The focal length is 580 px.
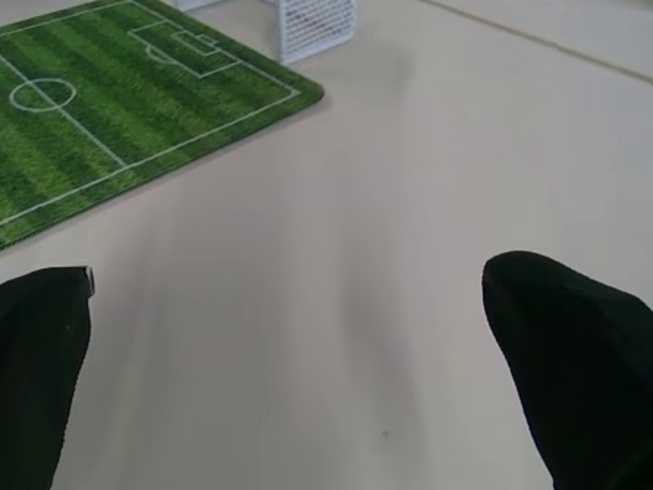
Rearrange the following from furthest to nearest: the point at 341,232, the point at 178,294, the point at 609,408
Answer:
the point at 341,232
the point at 178,294
the point at 609,408

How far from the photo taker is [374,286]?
21.8cm

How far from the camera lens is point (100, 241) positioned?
224mm

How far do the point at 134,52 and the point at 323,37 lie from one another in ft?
0.382

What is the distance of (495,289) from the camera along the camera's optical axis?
0.099 m

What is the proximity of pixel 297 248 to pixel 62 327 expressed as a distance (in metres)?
0.149

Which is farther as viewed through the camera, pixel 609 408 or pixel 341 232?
pixel 341 232

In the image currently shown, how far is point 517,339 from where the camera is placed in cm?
9.5

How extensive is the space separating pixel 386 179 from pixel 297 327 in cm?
9.7

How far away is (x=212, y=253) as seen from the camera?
0.224 metres

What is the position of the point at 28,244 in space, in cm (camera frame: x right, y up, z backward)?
(-11.8, 0.0, -21.9)

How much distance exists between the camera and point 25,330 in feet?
0.235

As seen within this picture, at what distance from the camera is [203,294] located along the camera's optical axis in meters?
0.209

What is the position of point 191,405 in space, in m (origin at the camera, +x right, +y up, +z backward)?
(-0.042, -0.049, -0.175)

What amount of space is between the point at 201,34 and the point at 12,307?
1.077ft

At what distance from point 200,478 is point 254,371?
3.9 centimetres

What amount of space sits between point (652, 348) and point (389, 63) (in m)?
0.310

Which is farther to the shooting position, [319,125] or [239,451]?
[319,125]

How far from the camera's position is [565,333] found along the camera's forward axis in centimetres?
8.1

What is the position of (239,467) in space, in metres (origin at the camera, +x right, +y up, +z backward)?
(-0.025, -0.062, -0.162)

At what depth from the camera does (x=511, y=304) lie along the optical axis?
0.095 m

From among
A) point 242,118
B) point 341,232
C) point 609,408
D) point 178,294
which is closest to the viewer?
point 609,408

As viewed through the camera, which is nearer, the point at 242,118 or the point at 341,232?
the point at 341,232
